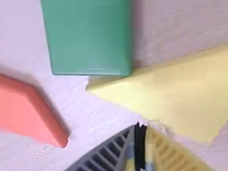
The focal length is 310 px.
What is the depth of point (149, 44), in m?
0.133
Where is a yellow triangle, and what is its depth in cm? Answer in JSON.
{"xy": [198, 89], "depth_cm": 14.5}
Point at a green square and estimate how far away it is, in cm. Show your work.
Location: (87, 31)
Endpoints: (46, 33), (134, 33)
Size in pixels = 134 − 46 = 88 px
Physical size ≈ 3.5 cm
Distance from the camera = focal length × physical size ÷ size in pixels = 310 × 3.5 ÷ 88 = 12.3 cm
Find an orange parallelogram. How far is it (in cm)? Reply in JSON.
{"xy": [3, 103], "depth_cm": 13.9}
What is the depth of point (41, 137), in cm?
15.0
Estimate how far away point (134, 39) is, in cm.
13.2
